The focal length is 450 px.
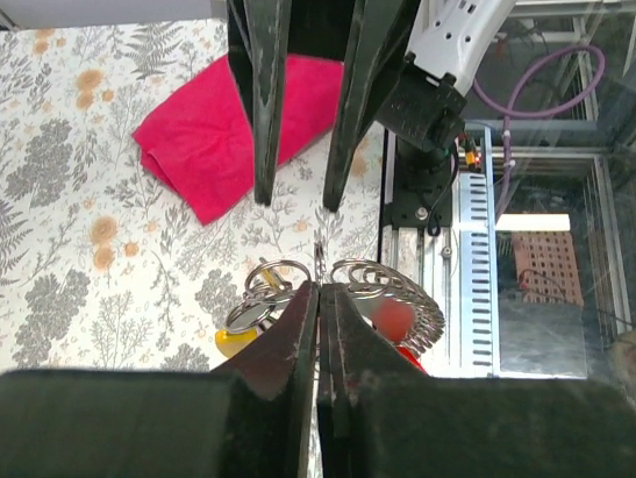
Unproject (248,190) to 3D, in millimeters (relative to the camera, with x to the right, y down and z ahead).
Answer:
(-90, -63, 587)

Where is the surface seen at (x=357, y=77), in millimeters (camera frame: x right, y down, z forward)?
(11, -46, 127)

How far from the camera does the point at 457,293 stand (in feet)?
1.64

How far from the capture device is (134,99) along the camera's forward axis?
0.69 metres

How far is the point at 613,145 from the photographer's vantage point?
534mm

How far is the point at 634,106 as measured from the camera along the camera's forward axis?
0.55 meters

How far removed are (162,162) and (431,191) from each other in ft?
1.12

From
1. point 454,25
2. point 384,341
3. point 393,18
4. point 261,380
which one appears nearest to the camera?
point 261,380

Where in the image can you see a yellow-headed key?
(236, 337)

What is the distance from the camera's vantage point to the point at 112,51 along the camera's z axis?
74.2 centimetres

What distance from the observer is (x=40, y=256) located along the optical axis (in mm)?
611

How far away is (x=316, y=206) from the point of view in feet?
1.87

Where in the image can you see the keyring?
(276,276)

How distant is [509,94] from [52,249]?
645 mm

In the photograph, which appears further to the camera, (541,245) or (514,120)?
(514,120)

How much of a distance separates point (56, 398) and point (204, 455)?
12 mm

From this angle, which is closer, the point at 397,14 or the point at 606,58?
the point at 397,14

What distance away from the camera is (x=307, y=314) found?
10.8cm

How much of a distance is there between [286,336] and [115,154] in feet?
2.12
